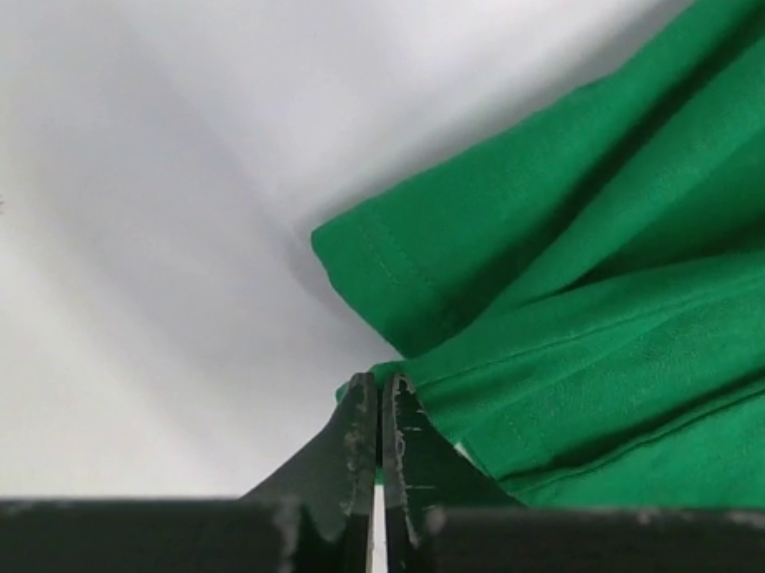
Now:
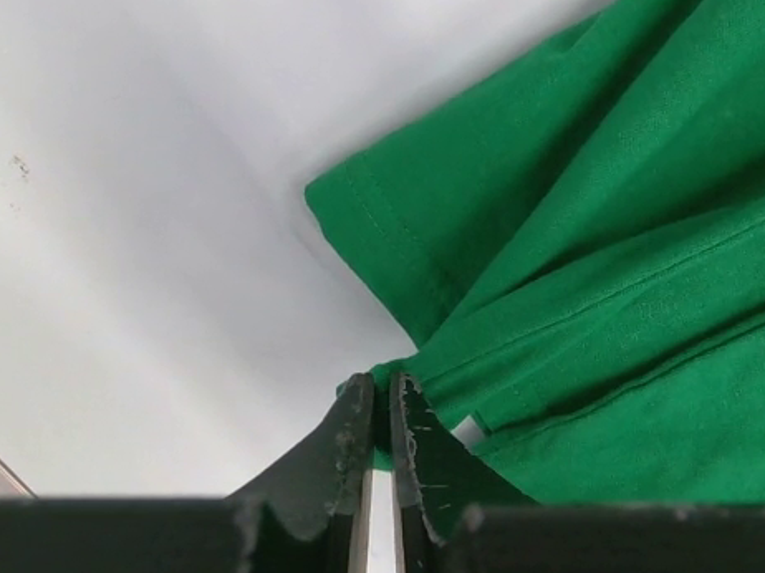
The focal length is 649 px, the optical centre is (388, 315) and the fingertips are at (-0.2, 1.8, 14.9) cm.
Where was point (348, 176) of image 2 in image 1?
[359, 223]
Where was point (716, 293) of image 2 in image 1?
[730, 352]
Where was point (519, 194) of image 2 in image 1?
[537, 237]
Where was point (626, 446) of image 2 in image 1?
[633, 498]
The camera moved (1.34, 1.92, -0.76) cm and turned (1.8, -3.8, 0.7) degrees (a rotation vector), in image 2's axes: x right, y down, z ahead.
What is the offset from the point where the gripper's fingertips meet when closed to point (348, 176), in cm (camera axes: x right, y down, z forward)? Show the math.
In image 1: (359, 223)
Lens distortion: small
Corrected for the turn = (359, 223) rotated by (-1.8, 3.8, -0.7) degrees = (401, 244)
Shift in y = 244 - 176 = 68 px
Pixels from centre = 244 - 315 = -71 px
Depth = (focal length * move down - pixels from centre * move ahead) / shift = (649 * 1.92 - (-71) * (-0.76)) / 68 = (1246.08 - 53.96) / 68 = 1192.12 / 68 = 17.5 cm
Right of the camera = (x - centre x) * depth / focal length = (348 - 388) * 17.5 / 649 = -1.1 cm
Down from the camera = (y - centre y) * depth / focal length = (176 - 315) * 17.5 / 649 = -3.7 cm
From the fingertips = (right, down, depth) - fingertips = (-1.1, -3.7, 17.5) - (-0.2, 1.8, 14.9) = (-0.9, -5.5, 2.6) cm
Between the fingers? no
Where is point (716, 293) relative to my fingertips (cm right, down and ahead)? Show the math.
In image 1: (730, 352)
Lens distortion: small
Corrected for the turn = (730, 352) rotated by (-1.8, 3.8, -0.7) degrees = (789, 370)
Shift in y = 370 - 293 = 77 px
Pixels from centre = 370 - 315 = 55 px
Depth = (focal length * move down - pixels from centre * move ahead) / shift = (649 * 1.92 - 55 * (-0.76)) / 77 = (1246.08 - (-41.8)) / 77 = 1287.88 / 77 = 16.7 cm
Right of the camera = (x - centre x) * depth / focal length = (716 - 388) * 16.7 / 649 = 8.4 cm
Down from the camera = (y - centre y) * depth / focal length = (293 - 315) * 16.7 / 649 = -0.6 cm
From the fingertips = (right, down, depth) - fingertips = (8.4, -0.6, 16.7) - (-0.2, 1.8, 14.9) = (8.6, -2.4, 1.8) cm
Between the fingers? no
